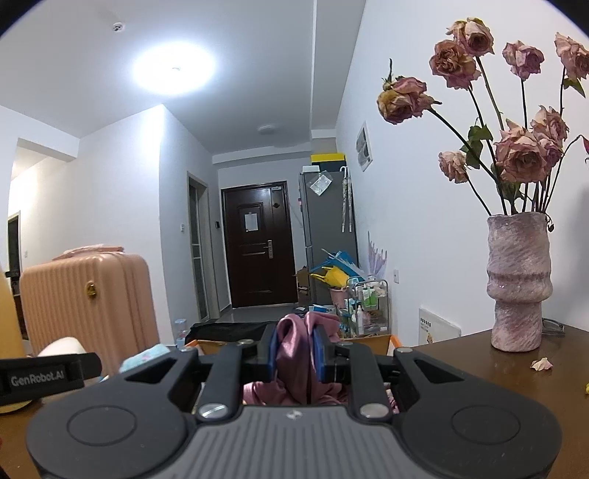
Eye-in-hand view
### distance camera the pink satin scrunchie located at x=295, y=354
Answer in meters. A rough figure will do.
0.12 meters

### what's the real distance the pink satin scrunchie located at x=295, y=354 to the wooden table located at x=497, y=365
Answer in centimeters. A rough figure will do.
41 centimeters

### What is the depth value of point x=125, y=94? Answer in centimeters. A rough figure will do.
204 centimeters

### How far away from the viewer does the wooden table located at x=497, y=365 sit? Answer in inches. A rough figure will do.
13 inches

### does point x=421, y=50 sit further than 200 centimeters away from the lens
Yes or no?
no

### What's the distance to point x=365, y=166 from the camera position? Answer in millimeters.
2164 millimeters

